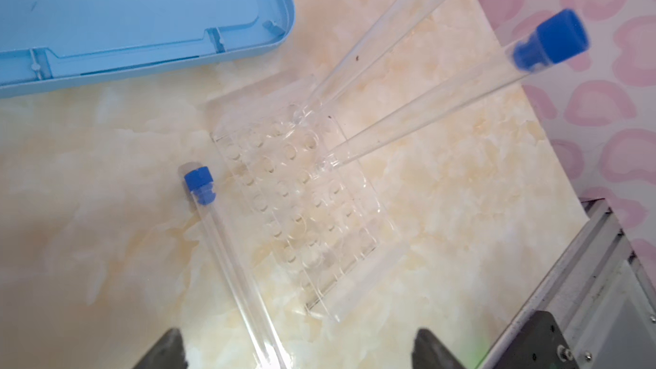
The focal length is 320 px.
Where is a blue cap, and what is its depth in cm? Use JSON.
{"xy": [199, 180], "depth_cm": 19.8}
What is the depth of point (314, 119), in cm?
25.7
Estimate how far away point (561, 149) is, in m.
0.443
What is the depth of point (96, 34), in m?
0.198
